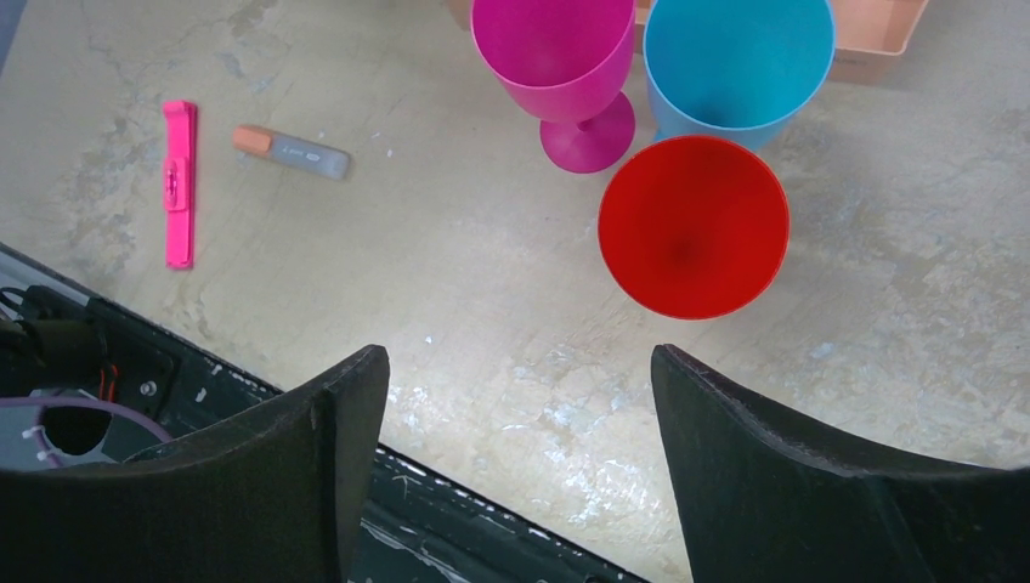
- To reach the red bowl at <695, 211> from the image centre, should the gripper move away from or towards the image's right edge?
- Towards.
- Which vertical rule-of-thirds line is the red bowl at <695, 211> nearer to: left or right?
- Right.
